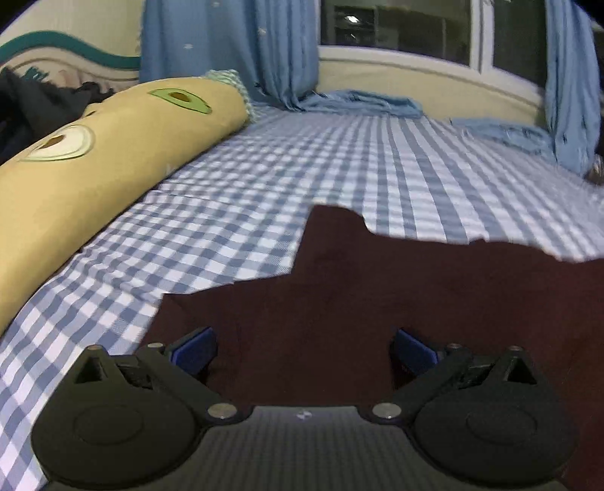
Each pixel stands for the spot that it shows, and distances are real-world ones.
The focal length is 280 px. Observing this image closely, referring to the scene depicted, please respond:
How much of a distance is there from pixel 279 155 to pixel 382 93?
0.894m

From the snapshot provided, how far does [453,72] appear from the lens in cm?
92.6

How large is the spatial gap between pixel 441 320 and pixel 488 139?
3.445 ft

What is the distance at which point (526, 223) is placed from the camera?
30.9 cm

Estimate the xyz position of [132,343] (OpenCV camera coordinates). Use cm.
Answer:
(-11.8, 5.6, 15.9)

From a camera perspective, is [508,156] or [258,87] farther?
[258,87]

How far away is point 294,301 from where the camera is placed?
171 millimetres

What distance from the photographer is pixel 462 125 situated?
37.95 inches

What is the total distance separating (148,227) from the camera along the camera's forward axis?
28.1cm

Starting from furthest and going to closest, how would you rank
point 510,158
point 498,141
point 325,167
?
1. point 498,141
2. point 510,158
3. point 325,167

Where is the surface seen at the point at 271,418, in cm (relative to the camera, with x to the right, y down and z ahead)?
(-0.8, 3.6, 5.7)

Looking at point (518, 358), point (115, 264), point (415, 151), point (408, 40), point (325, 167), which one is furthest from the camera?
point (408, 40)

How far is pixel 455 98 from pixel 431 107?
13.4 cm

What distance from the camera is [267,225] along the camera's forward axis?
0.928 ft

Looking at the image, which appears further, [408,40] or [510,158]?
[408,40]

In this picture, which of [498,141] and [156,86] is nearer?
[156,86]

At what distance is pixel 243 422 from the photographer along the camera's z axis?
0.181ft

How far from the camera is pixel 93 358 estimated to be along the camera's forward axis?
73mm

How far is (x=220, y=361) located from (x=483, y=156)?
76.1 centimetres

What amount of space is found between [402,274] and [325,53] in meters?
1.236

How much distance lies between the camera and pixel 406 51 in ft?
3.257

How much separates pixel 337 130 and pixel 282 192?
426mm

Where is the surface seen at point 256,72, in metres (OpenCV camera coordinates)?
(-0.213, -0.822, 1.003)
